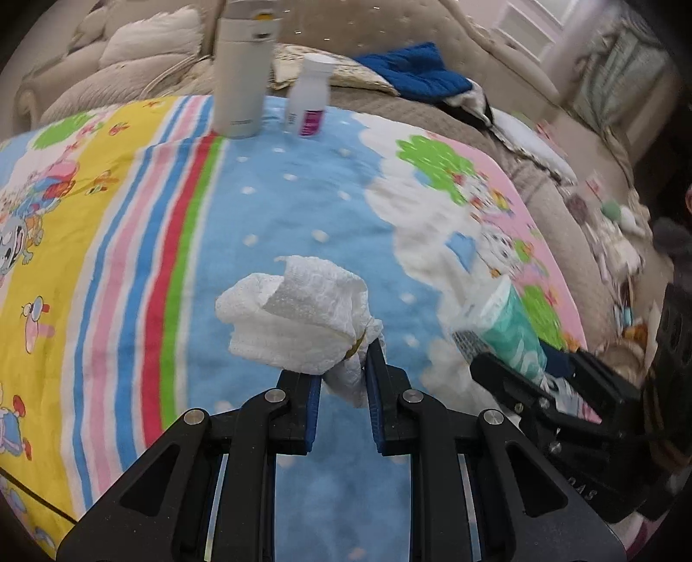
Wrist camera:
Operator: Locate the crumpled tissue with one point.
Robot: <303, 322>
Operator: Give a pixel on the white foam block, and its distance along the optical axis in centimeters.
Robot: No white foam block in view, so I can't say.
Operator: So how far away from us is the cartoon blanket at <268, 203> in this picture? Reply in plain English.
Robot: The distance from the camera to the cartoon blanket at <268, 203> is 20.8 centimeters.
